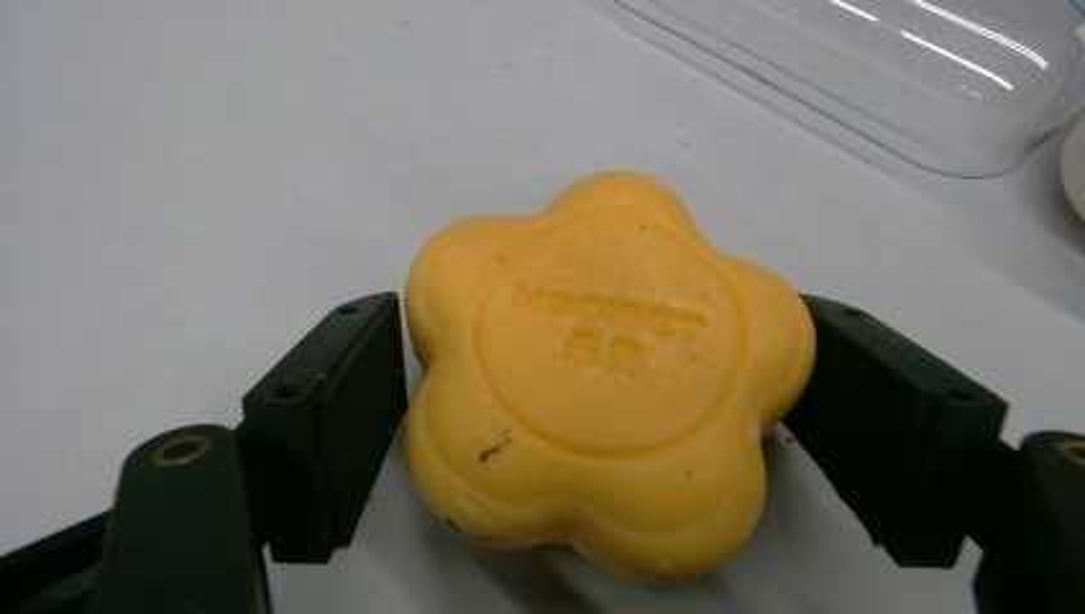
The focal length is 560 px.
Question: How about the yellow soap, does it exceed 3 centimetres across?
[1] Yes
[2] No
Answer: 1

